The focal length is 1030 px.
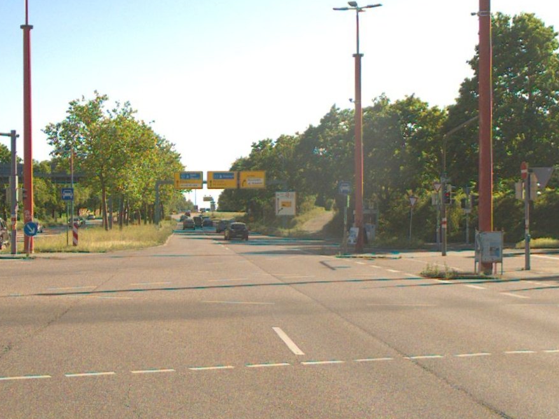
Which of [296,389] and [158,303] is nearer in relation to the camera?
[296,389]

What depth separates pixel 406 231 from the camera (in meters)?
78.4

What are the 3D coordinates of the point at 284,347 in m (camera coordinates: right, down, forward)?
(0.06, 1.66, 12.97)

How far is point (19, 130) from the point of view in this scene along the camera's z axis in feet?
155

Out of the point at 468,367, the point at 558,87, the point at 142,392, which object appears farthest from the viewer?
the point at 558,87

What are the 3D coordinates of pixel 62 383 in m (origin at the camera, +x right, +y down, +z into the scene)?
(-2.15, 1.64, 9.98)

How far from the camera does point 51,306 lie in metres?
18.5

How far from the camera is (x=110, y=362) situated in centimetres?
1137

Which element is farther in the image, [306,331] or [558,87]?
[558,87]

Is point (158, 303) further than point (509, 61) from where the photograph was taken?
No

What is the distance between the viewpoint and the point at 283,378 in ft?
34.6

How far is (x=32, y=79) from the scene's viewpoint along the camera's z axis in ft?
155

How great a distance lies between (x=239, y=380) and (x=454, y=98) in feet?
212

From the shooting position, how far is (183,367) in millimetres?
11062

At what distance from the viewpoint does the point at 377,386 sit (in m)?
10.2

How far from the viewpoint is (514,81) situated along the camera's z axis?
217 ft

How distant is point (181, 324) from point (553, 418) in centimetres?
784

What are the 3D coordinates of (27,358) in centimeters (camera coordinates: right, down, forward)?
(-289, 164, 1159)

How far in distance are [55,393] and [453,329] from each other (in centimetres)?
761

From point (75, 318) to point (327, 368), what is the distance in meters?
6.04

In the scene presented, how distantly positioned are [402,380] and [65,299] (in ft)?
35.6

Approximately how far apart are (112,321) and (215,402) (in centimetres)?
702

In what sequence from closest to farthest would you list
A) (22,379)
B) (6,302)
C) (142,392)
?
(142,392)
(22,379)
(6,302)
